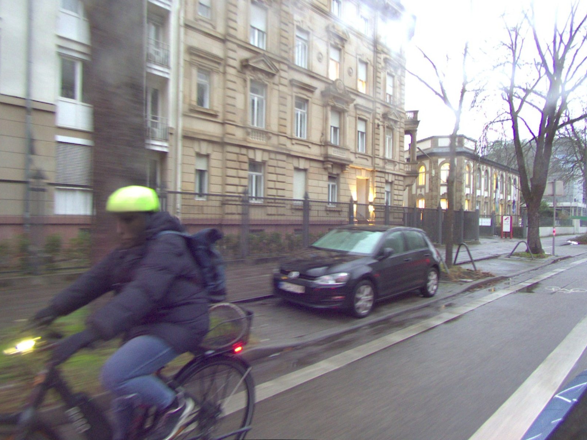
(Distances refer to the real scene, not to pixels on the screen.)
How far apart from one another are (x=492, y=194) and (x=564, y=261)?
30.8 m

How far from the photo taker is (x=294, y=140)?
20.0 m

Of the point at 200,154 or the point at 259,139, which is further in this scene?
the point at 259,139

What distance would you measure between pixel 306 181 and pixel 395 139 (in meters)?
9.90

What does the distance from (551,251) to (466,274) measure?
39.4 ft

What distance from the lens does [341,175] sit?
907 inches

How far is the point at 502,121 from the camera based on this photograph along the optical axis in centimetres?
1597

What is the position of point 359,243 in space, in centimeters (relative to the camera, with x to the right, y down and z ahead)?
(145, 50, 810)

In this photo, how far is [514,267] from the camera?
1285cm

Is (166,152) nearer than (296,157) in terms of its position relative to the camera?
Yes

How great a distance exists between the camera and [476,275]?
389 inches

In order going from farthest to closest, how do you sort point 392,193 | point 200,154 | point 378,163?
point 392,193
point 378,163
point 200,154

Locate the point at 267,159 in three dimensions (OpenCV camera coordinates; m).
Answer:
(-1.34, -2.97, 18.40)

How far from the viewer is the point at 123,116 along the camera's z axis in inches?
142

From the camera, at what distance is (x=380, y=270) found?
6.16 metres

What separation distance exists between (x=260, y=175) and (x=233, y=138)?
9.01 ft

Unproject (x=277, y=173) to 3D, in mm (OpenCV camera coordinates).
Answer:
(-833, -2307, 18962)

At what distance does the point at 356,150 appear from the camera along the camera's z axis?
24023 millimetres

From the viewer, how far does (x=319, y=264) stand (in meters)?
5.92

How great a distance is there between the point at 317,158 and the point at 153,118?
58.3 feet

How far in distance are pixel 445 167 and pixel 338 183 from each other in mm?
19074

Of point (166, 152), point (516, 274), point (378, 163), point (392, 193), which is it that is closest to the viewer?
point (516, 274)
